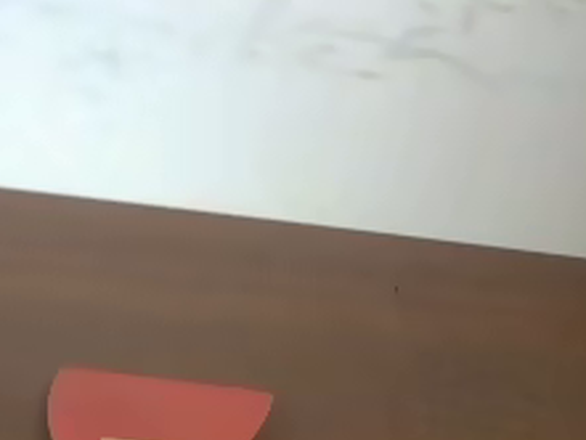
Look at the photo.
the spot at pixel (x=462, y=372) distance from viewpoint: 48 centimeters
3D distance between the spot at pixel (x=385, y=221) and the spot at pixel (x=433, y=19): 15 centimeters
estimated 3D distance, the spot at pixel (x=465, y=300) to the spot at pixel (x=417, y=390): 12 centimeters
the spot at pixel (x=417, y=390) distance from lens: 45 centimeters
the spot at pixel (x=385, y=221) or the spot at pixel (x=465, y=300) in front: The spot at pixel (x=465, y=300)
distance from the spot at pixel (x=139, y=173) to the spot at pixel (x=462, y=372): 28 centimeters
